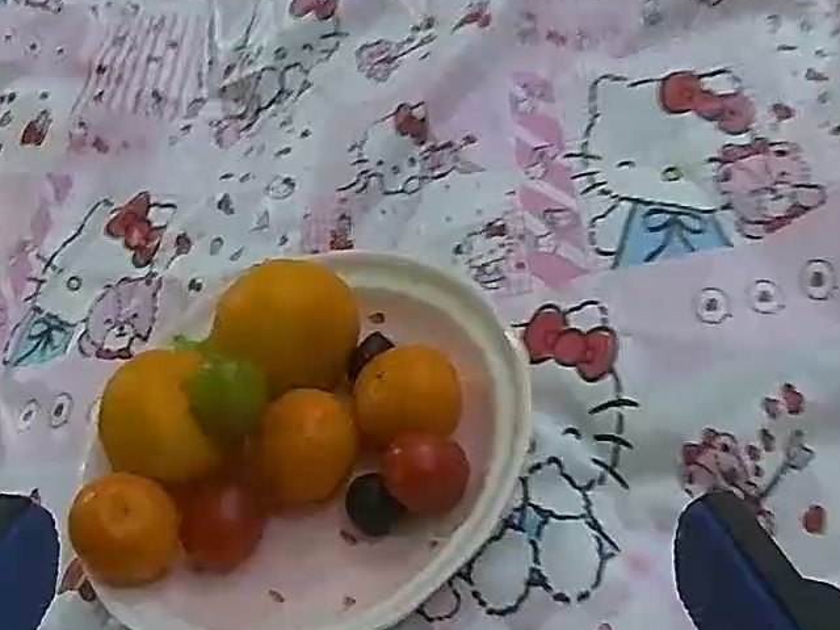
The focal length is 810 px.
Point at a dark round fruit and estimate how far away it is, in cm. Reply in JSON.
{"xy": [372, 509], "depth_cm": 29.7}
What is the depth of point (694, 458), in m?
0.27
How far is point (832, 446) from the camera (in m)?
0.25
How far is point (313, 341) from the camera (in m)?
0.33
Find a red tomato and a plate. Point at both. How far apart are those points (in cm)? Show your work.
Red tomato: at (423, 469), depth ≈ 28.2 cm
Plate: at (314, 593), depth ≈ 28.7 cm
Offset across the image ≈ 6.4 cm
Depth offset = 28.7 − 28.2 = 0.5 cm
Total distance = √(offset across the image² + depth offset²) = √(6.4² + 0.5²) = 6.4 cm
